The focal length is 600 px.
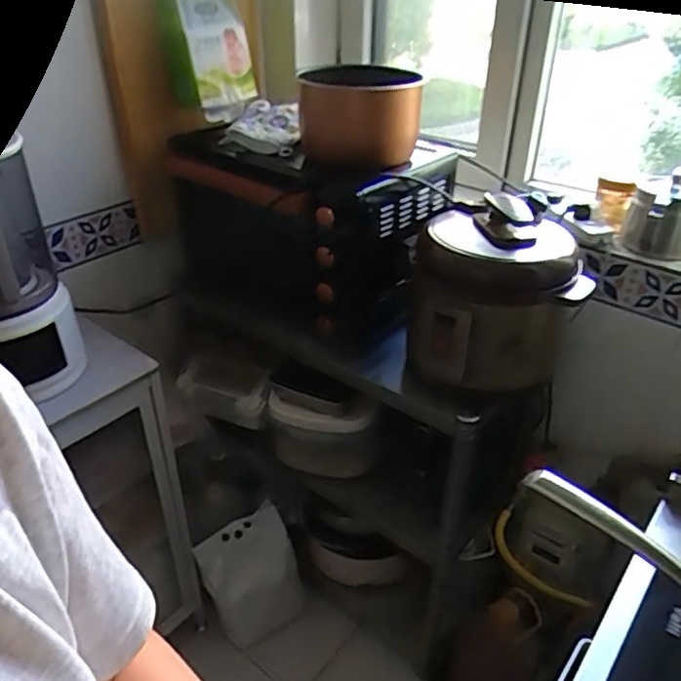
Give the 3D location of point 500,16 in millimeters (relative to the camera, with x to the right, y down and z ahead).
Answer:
(327, -661, 1232)

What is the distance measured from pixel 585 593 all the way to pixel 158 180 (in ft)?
4.020

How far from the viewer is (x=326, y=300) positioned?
1.091 m

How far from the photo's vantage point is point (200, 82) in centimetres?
122.7

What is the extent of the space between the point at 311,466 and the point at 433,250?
61.4 centimetres

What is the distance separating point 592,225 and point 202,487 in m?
1.041

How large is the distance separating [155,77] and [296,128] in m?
0.330

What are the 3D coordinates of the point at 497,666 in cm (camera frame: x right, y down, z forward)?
(33.3, 69.5, 128.8)

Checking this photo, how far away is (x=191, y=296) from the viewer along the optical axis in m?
1.327

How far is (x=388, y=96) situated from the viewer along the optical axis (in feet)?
3.468

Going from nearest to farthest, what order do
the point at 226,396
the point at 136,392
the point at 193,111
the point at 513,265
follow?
1. the point at 513,265
2. the point at 136,392
3. the point at 193,111
4. the point at 226,396

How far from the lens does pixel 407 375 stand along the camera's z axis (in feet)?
3.558

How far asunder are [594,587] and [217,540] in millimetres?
821

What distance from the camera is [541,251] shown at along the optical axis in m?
0.951

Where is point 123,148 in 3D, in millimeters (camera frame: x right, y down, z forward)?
(-450, -398, 1255)

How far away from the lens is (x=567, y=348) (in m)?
1.272

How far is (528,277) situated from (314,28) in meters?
0.942

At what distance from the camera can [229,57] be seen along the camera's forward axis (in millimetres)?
1248

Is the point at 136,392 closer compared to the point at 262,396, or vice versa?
the point at 136,392

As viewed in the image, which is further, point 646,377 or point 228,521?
point 228,521

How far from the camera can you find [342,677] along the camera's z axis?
1.409m

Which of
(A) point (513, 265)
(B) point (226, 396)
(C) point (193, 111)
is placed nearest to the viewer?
(A) point (513, 265)

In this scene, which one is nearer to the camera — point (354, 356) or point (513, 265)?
point (513, 265)
